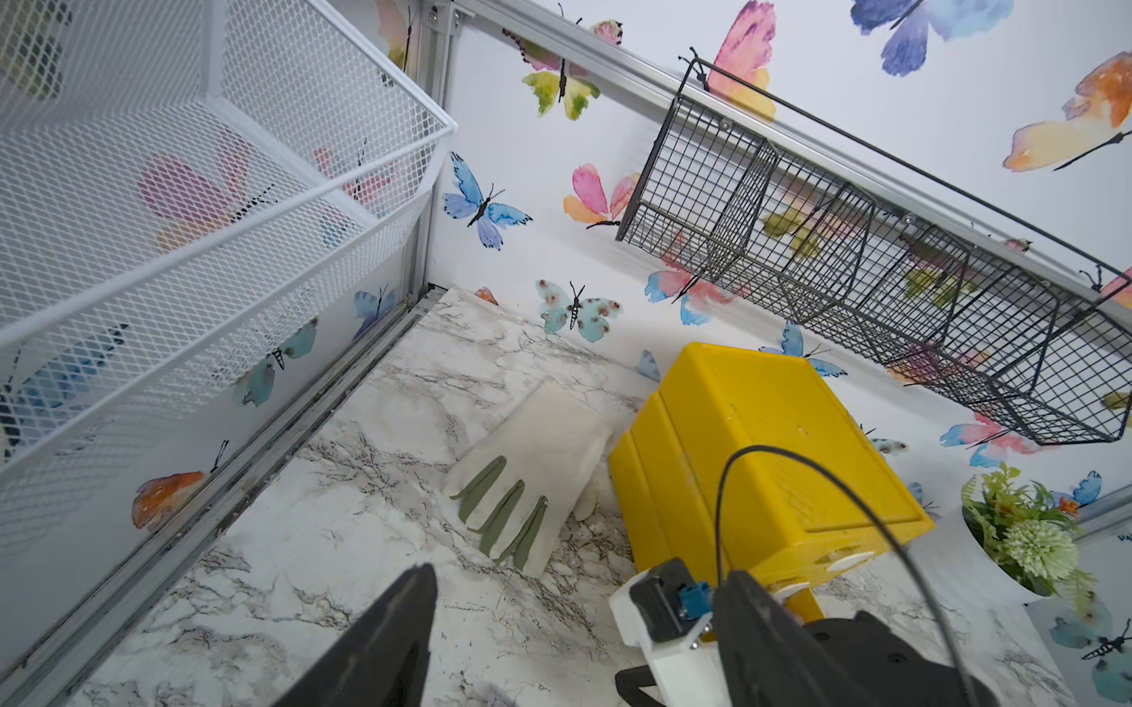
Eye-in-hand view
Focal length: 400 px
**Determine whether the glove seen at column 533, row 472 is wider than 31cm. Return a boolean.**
False

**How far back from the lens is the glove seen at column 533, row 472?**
About 19.6in.

